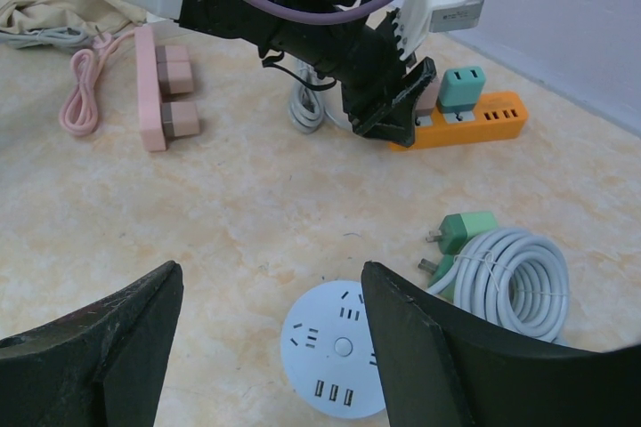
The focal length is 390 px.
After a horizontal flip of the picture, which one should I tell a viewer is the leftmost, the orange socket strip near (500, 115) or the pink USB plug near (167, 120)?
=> the orange socket strip
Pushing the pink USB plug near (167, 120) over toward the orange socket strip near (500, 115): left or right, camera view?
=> right
